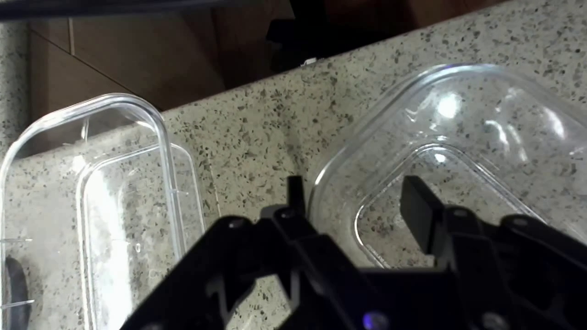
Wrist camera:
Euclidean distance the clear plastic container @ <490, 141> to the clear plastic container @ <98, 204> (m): 0.301
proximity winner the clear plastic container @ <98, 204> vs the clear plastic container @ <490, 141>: clear plastic container @ <490, 141>
